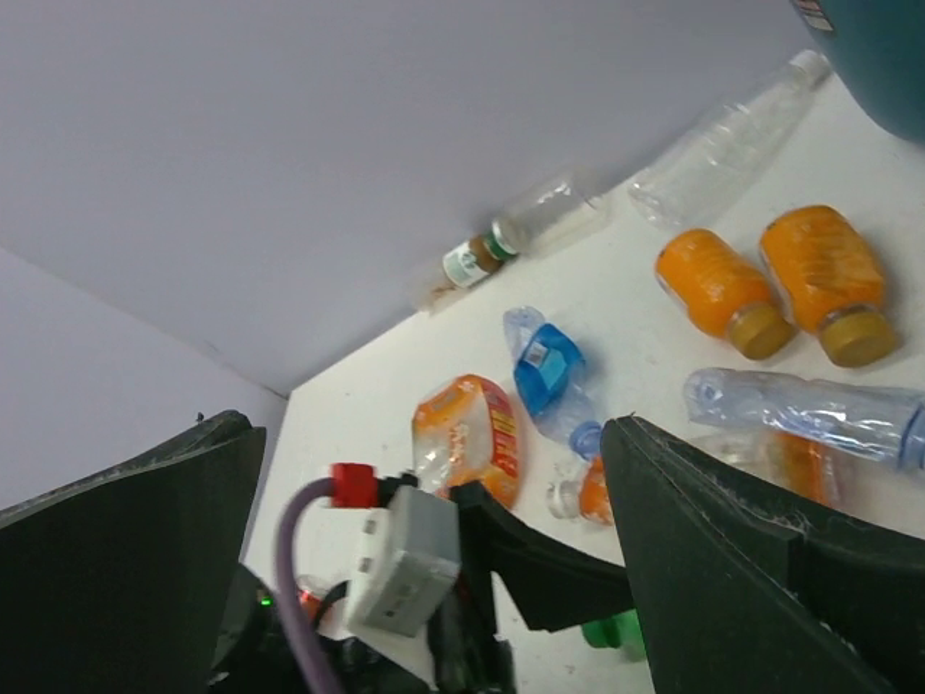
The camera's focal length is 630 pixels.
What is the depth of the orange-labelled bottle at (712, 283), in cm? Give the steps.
True span ≈ 12.2 cm
Edge pixels: (670, 241), (778, 349)
Span in the image = √((778 - 670)² + (349 - 241)²) = 153 px
Distance = focal length × true span / span in the image = 630 × 12.2 / 153 = 50.2 cm
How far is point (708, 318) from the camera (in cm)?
49.5
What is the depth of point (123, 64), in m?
0.691
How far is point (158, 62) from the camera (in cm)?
68.6
